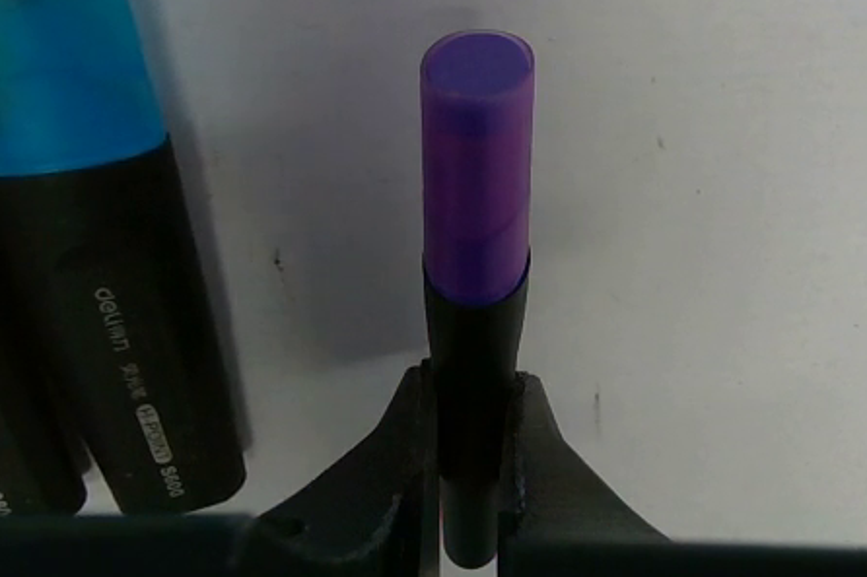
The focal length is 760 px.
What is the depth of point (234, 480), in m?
0.15
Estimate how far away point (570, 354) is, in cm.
17.8
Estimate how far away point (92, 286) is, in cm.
11.6
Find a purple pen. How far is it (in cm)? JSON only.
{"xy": [475, 70], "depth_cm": 9.5}
